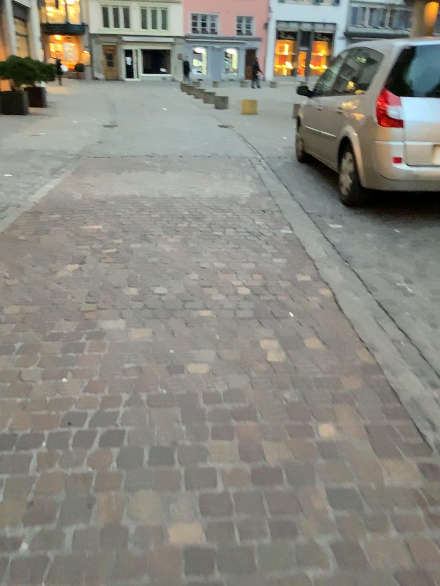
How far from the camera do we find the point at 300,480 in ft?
5.38

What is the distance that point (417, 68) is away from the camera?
425 cm

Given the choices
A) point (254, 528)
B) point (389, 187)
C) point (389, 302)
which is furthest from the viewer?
point (389, 187)

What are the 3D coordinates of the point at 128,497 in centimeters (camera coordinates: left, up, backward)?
(29, -68, -156)

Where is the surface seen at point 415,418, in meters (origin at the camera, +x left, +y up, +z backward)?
(-0.80, -0.54, -1.99)

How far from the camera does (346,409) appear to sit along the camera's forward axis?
2.02m

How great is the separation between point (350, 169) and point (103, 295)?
3.06 m

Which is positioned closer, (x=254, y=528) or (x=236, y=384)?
(x=254, y=528)

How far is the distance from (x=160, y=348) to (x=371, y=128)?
10.5 feet

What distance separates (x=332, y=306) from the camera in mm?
2918

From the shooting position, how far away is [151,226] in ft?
14.0

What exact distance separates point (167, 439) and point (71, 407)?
0.45 meters

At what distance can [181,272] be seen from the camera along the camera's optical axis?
10.9ft

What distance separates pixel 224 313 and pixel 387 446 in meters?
1.22

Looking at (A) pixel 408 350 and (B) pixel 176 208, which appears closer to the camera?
(A) pixel 408 350

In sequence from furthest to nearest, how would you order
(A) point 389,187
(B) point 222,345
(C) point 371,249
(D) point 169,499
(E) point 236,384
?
(A) point 389,187 → (C) point 371,249 → (B) point 222,345 → (E) point 236,384 → (D) point 169,499

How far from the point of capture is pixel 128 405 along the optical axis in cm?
199

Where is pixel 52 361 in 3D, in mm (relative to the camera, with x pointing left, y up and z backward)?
(786, -355, -2287)

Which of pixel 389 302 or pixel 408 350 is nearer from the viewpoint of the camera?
pixel 408 350

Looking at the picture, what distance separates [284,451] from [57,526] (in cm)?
80

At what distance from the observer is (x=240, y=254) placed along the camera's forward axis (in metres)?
3.68

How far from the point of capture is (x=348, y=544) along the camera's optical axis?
55.9 inches

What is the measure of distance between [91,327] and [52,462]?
984mm
